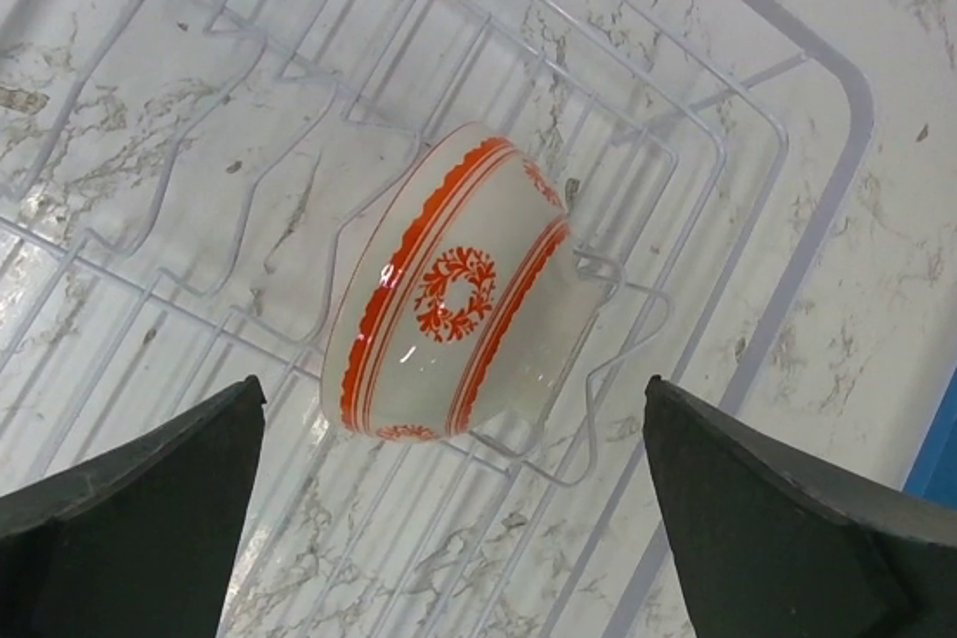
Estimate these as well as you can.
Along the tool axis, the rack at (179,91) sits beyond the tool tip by 7 inches.
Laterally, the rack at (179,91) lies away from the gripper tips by 4 inches left.
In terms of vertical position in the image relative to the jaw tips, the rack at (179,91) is further up.
